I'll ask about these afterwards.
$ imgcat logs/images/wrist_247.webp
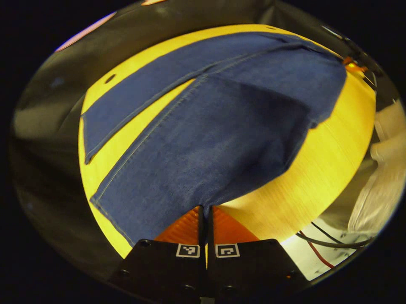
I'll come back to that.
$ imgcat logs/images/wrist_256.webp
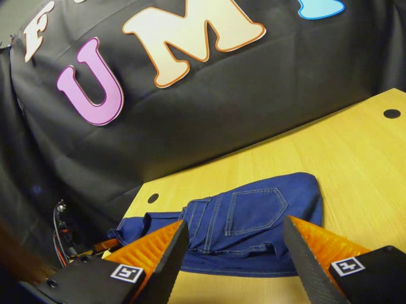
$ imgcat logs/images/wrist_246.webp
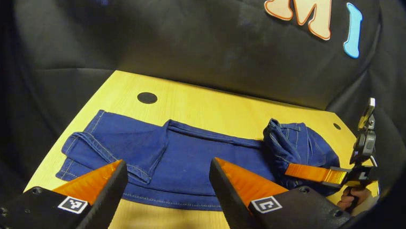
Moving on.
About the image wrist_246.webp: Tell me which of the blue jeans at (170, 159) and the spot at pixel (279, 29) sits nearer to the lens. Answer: the blue jeans at (170, 159)
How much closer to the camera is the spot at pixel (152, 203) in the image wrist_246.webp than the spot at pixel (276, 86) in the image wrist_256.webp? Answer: 308 millimeters
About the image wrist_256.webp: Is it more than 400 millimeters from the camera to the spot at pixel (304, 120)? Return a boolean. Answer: true
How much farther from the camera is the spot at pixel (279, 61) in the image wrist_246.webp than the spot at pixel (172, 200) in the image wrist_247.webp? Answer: 356 millimeters
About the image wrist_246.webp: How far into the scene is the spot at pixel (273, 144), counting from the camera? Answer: about 330 millimeters
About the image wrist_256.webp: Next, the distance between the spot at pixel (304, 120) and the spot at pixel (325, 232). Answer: about 577 millimeters
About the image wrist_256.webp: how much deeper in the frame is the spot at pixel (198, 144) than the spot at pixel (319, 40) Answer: about 276 millimeters
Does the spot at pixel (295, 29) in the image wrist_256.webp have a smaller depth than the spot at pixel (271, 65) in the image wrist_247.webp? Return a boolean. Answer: false
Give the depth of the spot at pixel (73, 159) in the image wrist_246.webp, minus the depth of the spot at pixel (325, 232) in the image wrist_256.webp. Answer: 108 millimeters
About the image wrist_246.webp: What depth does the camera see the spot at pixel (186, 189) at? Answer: about 256 millimeters
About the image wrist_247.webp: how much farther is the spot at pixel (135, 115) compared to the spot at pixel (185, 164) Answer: about 50 millimeters
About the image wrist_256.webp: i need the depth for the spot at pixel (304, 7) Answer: about 360 millimeters
